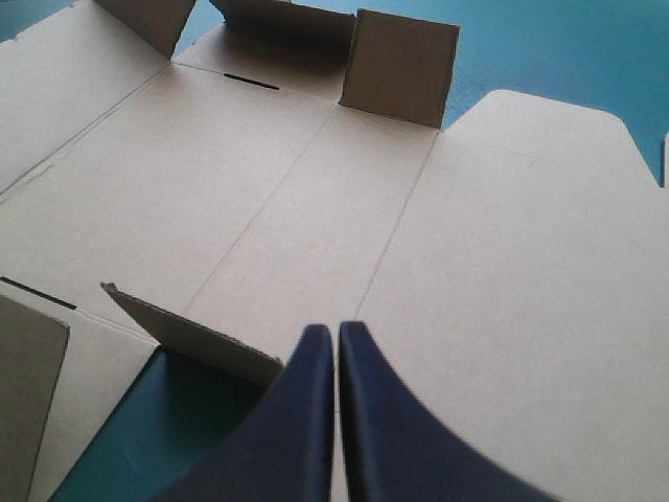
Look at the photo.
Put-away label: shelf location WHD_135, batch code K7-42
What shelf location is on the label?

The shelf location is WHD_135.

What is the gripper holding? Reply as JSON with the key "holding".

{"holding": null}

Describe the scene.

An unfolded cardboard box lies on a blue-green surface, with several of its flaps sticking up. Two dark gripper fingers reach in from the bottom of the view.

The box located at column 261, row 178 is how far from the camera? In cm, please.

41.0 cm.

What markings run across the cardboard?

Straight fold creases run across the cardboard.

